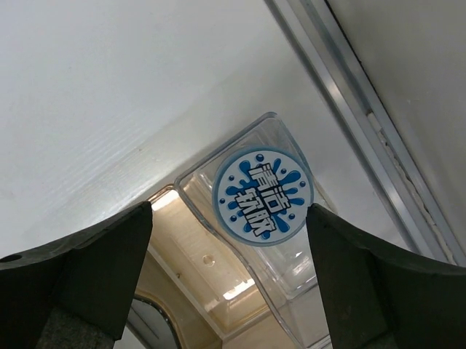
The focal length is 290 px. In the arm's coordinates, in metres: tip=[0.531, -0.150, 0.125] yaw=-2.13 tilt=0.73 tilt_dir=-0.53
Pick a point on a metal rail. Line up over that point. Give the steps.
Metal rail: pixel (364, 116)
Spot straight below the gripper: (231, 197)
Offset right in the image: about 0.127 m
Offset up in the image: about 0.056 m
Image right, in the arm's axes = (cos(yaw), sin(yaw)) = (cos(-2.13), sin(-2.13)) = (-0.531, -0.848)
Image up, in the arm's axes = (-sin(yaw), cos(yaw)) = (0.848, -0.531)
Move = offset right * image right + offset up * image up = 0.127 * (-0.531, -0.848) + 0.056 * (0.848, -0.531) = (-0.020, -0.137) m
New position = tip + move = (0.531, -0.150) + (-0.020, -0.137) = (0.511, -0.287) m
Length of the move = sqrt((-0.020)^2 + (-0.137)^2) = 0.138 m
Lined up to begin with (within 0.02 m)? 0.138 >= 0.02, so no
